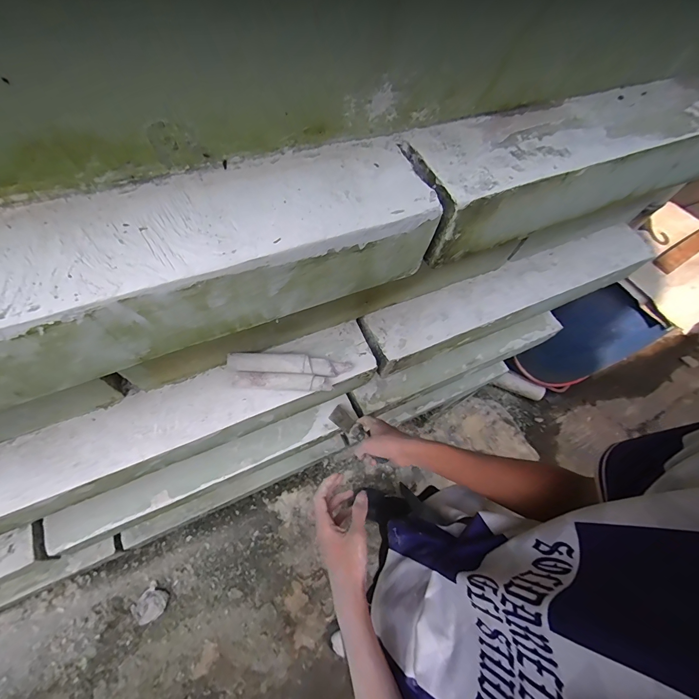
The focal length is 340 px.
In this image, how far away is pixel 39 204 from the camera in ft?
0.691

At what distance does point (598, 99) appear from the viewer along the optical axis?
1.095 feet

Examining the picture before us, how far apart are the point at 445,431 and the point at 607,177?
135.2 centimetres

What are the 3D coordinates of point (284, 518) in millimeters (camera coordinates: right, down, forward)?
(-255, 663, 1326)

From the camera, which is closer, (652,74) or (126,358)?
(126,358)

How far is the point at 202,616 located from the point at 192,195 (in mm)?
1457

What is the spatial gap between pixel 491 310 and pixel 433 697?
19.23 inches

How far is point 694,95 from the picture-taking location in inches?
13.59

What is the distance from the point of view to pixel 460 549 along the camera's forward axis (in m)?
0.411

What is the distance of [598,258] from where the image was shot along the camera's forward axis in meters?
0.647

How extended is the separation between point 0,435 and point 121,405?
0.370ft

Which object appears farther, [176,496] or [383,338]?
[176,496]

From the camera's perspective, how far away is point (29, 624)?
43.29 inches

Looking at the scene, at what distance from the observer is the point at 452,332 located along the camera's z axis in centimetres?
53.4

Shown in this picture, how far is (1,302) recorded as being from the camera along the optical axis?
7.13 inches

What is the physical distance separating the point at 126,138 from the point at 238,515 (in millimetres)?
1374

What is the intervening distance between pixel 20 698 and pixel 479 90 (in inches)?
73.19

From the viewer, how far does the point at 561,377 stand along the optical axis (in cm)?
146.8

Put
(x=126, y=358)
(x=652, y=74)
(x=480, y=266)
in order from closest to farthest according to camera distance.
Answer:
(x=126, y=358) < (x=652, y=74) < (x=480, y=266)

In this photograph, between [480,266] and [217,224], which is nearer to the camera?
[217,224]

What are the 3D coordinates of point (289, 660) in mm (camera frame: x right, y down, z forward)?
(-201, 1043, 1132)

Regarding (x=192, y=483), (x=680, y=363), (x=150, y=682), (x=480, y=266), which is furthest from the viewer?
(x=680, y=363)

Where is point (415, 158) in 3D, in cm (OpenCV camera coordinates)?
(5.5, -15.7, 27.9)
